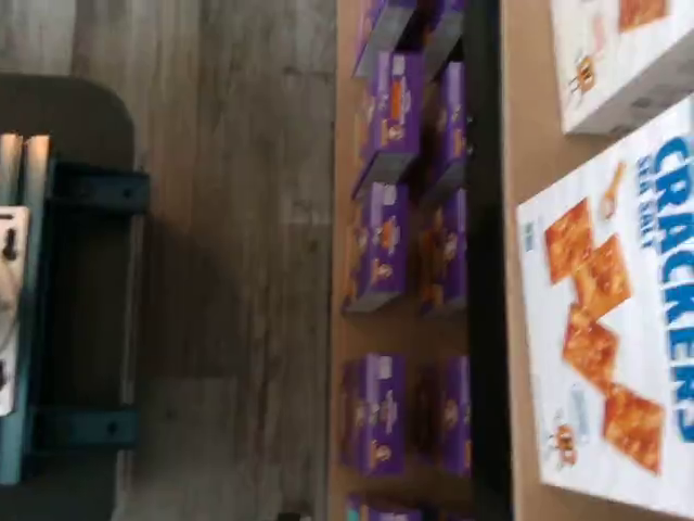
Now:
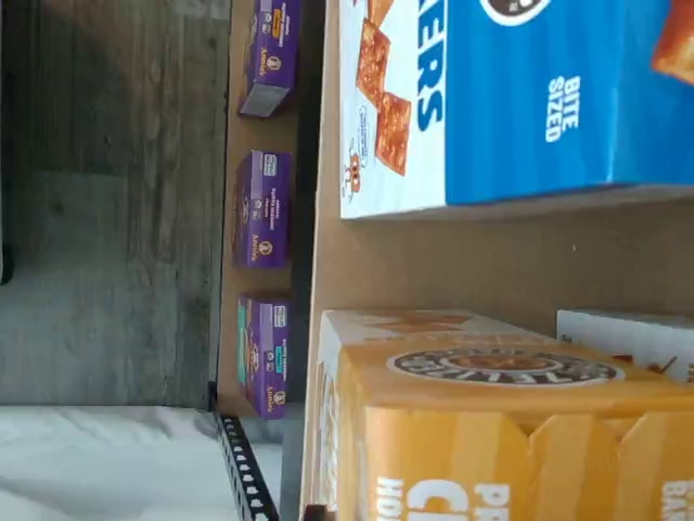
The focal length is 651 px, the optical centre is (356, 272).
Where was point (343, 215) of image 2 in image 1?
[546, 479]
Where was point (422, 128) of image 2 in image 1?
[688, 439]
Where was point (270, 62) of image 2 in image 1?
[381, 269]
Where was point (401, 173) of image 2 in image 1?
[653, 472]
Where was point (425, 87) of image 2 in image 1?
[688, 400]
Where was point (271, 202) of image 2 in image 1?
[388, 405]
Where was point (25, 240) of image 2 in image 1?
[138, 447]
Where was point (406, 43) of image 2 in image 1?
[647, 348]
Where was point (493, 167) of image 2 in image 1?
out of view
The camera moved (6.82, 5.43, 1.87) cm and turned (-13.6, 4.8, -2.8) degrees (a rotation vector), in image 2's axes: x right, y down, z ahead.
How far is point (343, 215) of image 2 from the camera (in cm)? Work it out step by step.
Match in image 1: (546, 479)
Lens distortion: small
With the camera's turn undone = (546, 479) rotated by (13.6, -4.8, 2.8) degrees = (475, 323)
Shift in x = 475 - 343 = 132 px
Pixels from centre = 475 - 356 = 119 px
Depth = (focal length * move right - pixels from centre * move ahead) / shift = (651 * 6.82 - 119 * 1.87) / 132 = (4439.82 - 222.53) / 132 = 4217.29 / 132 = 31.9 cm
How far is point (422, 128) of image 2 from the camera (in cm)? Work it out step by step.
Match in image 1: (688, 439)
Lens distortion: small
With the camera's turn undone = (688, 439) rotated by (13.6, -4.8, 2.8) degrees = (608, 291)
Shift in x = 608 - 422 = 186 px
Pixels from centre = 608 - 356 = 252 px
Depth = (focal length * move right - pixels from centre * move ahead) / shift = (651 * 6.82 - 252 * 1.87) / 186 = (4439.82 - 471.24) / 186 = 3968.58 / 186 = 21.3 cm
